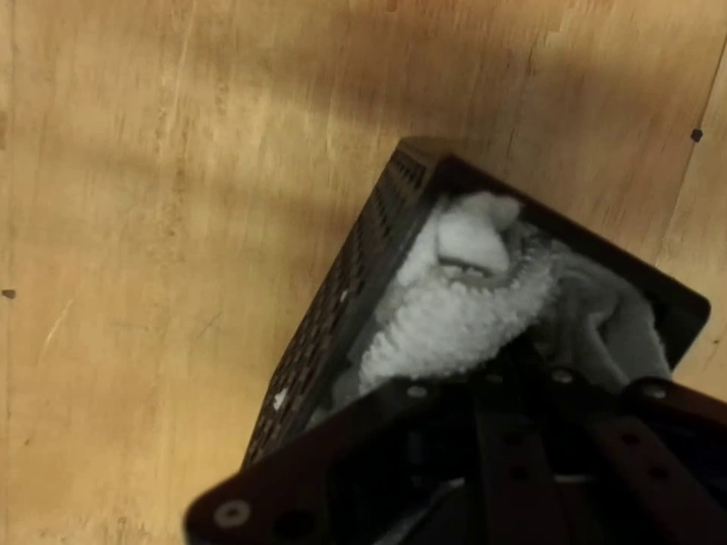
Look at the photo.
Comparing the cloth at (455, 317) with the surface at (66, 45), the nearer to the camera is the cloth at (455, 317).
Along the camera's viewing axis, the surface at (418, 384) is 11.9 centimeters out.
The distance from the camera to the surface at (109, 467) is 30.0 centimeters.
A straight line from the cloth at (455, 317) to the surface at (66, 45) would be 22.2 centimeters long.
